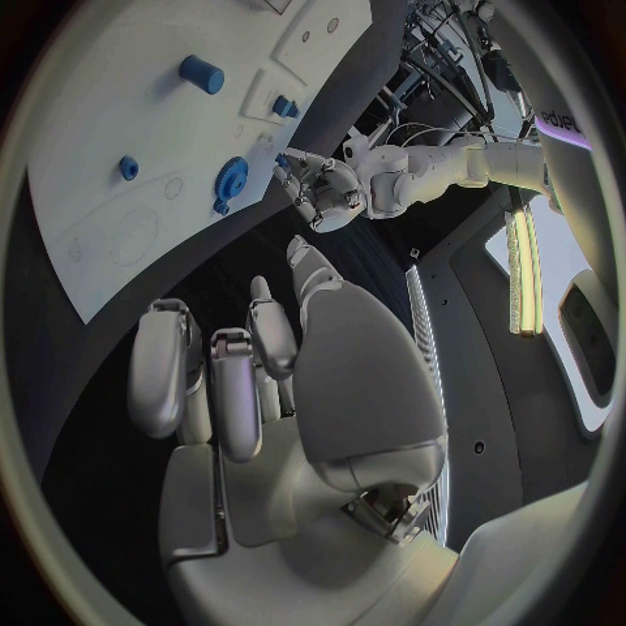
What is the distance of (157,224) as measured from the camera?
0.158 metres

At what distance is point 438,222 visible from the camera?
2.268 metres

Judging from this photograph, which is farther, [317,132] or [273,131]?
[317,132]

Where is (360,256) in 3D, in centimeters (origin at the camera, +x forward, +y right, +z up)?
(168.5, 52.5, 44.8)

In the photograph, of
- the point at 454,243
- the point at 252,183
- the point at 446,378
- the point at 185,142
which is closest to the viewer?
the point at 185,142

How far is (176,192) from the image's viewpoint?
6.17 inches

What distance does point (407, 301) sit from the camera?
2.378 metres

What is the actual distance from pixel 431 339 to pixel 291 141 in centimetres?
230.4

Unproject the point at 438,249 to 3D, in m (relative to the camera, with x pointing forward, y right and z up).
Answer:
(2.404, 2.200, 0.840)

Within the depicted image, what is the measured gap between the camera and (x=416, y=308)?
91.07 inches

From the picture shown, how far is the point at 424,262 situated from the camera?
256.7 centimetres

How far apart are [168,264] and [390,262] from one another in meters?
2.636

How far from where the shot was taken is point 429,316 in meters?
2.046

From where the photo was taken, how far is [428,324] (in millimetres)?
2021

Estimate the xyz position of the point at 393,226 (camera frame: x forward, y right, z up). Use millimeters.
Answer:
(2485, 1355, 1096)

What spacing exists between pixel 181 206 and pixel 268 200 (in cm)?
31.1

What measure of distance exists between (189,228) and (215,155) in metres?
0.100

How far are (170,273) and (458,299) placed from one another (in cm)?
265.8

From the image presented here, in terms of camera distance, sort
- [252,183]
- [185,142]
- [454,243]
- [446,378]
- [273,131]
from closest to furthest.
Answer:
[185,142]
[273,131]
[252,183]
[446,378]
[454,243]

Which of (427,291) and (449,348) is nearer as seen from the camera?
(449,348)

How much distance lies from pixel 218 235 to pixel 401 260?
3.094 m

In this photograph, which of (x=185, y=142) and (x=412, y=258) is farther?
(x=412, y=258)

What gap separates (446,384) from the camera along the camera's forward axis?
1463mm
